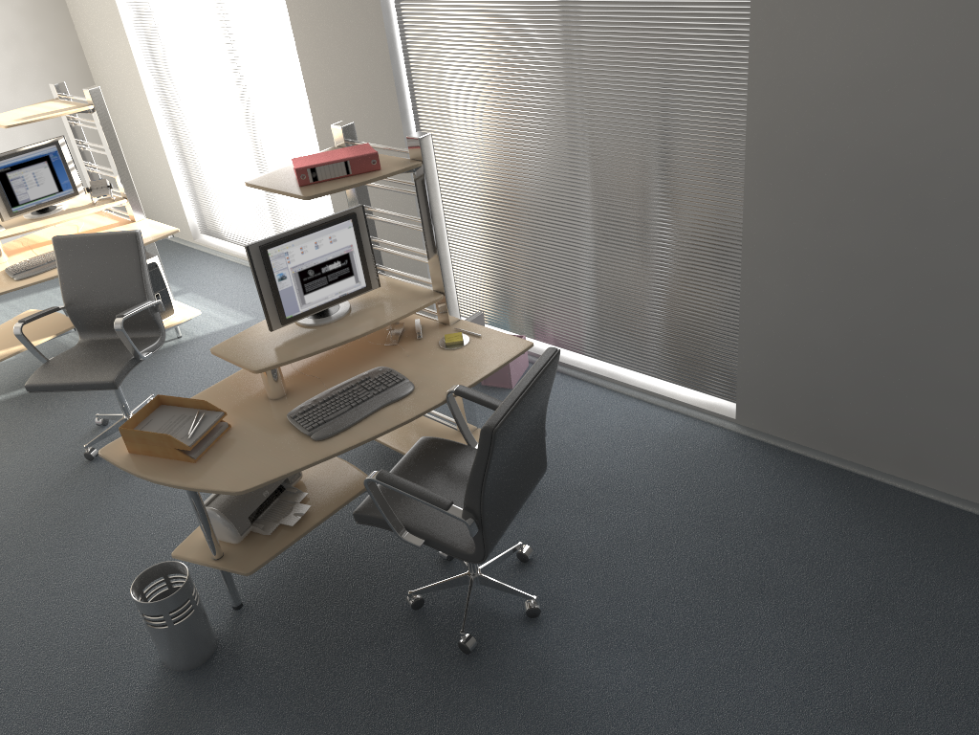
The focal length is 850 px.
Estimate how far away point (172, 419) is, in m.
3.131
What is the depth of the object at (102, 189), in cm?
531.3
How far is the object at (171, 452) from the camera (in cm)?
319.0
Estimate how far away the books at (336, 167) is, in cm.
335.5
